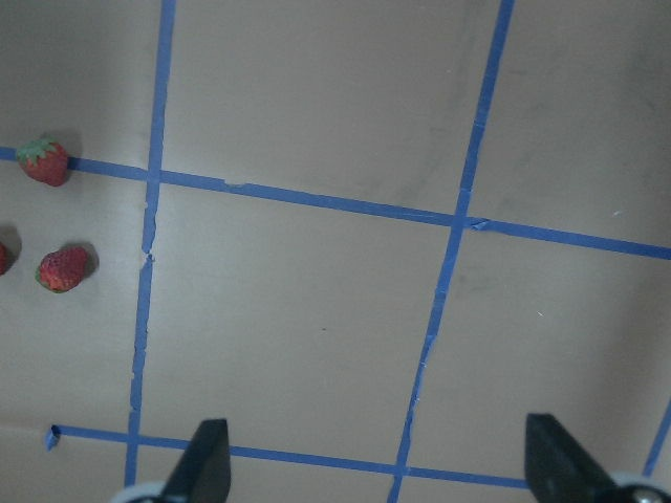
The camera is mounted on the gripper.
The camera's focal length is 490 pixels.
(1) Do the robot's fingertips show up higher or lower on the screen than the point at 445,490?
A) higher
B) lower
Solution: A
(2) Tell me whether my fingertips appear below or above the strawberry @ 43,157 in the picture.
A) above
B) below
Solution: B
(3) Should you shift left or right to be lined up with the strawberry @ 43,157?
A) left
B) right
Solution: A
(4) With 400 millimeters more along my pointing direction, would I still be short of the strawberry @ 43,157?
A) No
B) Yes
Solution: A
